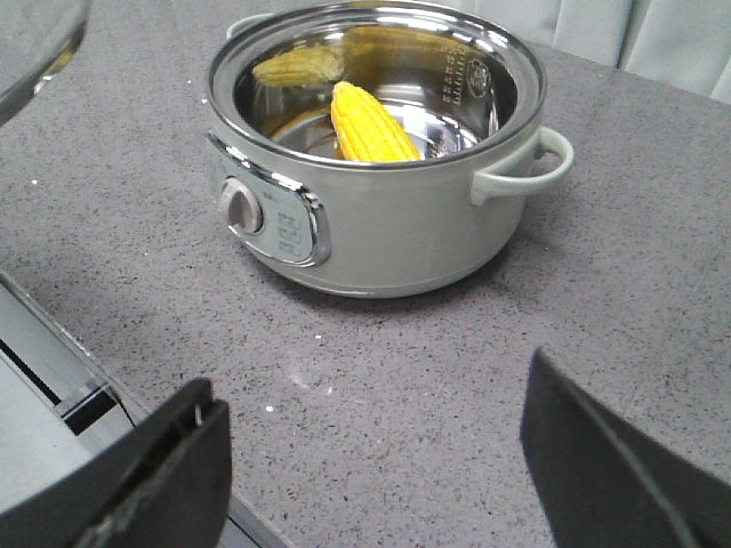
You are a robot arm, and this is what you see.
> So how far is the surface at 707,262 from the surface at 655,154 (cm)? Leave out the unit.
14.8
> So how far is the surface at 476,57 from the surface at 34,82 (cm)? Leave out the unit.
32.2
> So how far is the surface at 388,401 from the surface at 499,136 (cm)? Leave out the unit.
18.1
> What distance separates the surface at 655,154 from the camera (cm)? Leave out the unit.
55.9
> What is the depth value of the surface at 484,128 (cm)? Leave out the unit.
45.6
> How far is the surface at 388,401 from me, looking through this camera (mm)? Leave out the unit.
367
